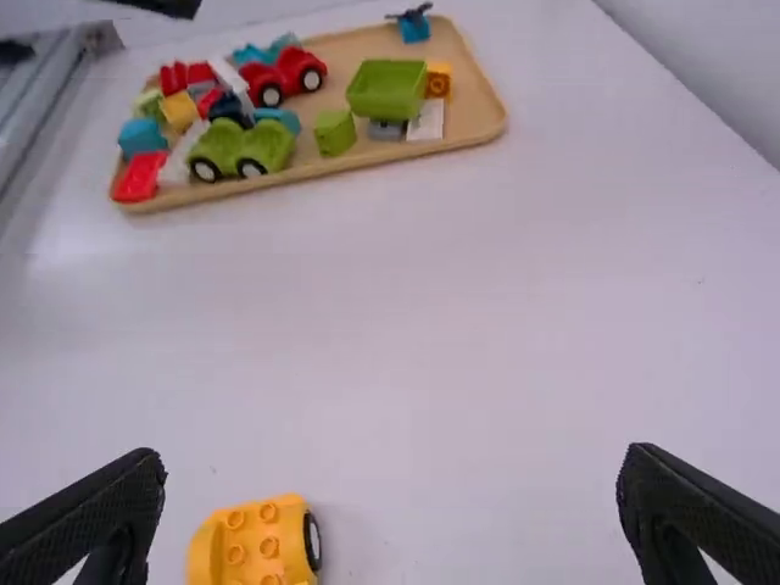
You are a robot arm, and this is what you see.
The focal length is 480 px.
**In a sideways sweep starting at the far right edge of the camera view, does the gripper line up with the green car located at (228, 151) after or before its current spot?**
after

**Panning which way, right or left, would carry the green car out of view before it ever reaches the centre?**
right

**Would packing the block located at (334, 127) away shrink the tally of items right of the gripper in the camera's view?**
no

**As seen from the camera, a string stretched from the gripper to the block located at (334, 127) would run in which direction, right or left?**
left

